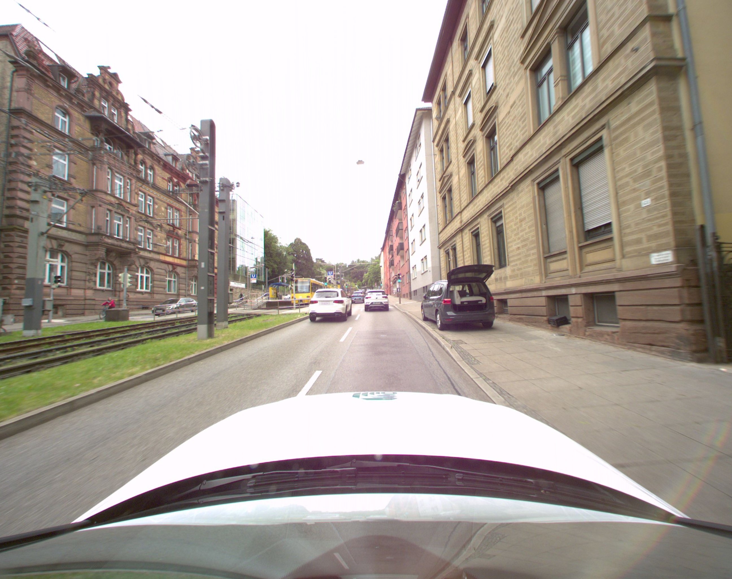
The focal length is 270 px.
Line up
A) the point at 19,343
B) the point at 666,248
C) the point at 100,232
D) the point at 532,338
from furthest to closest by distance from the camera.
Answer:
the point at 100,232, the point at 19,343, the point at 532,338, the point at 666,248

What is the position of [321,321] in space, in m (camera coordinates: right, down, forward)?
(-2.38, 1.59, 13.04)

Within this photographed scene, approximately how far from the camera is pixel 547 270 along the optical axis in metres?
8.05

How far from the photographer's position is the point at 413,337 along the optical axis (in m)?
8.71

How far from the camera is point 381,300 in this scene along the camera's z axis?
1893cm

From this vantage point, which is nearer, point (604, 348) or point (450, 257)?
point (604, 348)

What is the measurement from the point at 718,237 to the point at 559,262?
2.92m

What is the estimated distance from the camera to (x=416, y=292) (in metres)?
29.4

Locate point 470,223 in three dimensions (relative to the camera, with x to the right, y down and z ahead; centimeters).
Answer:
(489, -312, 1343)

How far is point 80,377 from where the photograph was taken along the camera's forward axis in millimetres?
4669

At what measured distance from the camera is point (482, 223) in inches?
479

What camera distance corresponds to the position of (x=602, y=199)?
20.6 ft

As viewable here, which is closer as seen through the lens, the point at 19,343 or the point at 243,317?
the point at 19,343

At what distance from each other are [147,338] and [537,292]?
1235cm

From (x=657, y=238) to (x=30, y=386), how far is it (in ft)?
35.1

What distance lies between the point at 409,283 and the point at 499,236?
2193 centimetres

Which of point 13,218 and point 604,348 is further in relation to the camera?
point 13,218

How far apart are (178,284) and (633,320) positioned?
40937 millimetres

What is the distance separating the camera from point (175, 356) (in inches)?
233

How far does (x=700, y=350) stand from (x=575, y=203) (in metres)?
3.96

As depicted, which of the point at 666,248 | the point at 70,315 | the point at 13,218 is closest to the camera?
the point at 666,248

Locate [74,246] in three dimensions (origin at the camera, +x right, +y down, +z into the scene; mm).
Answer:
(-23848, -3280, 22024)

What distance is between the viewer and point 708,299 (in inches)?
180
